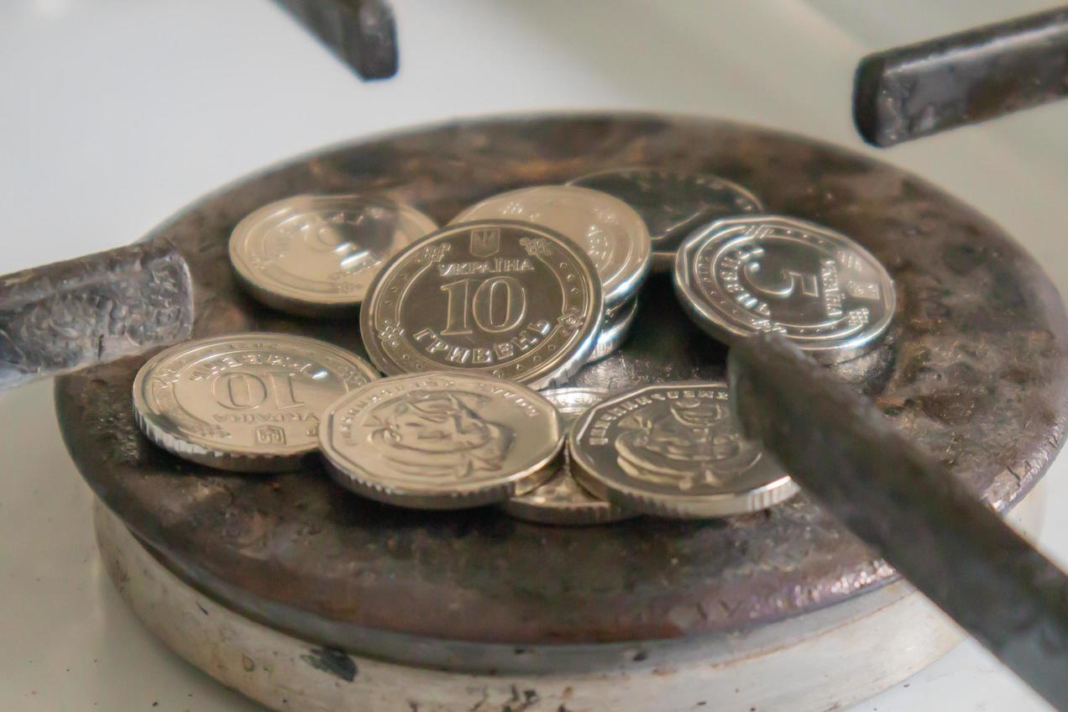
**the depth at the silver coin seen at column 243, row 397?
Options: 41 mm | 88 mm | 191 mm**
191 mm

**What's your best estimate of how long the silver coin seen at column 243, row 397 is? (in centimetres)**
2.3 cm

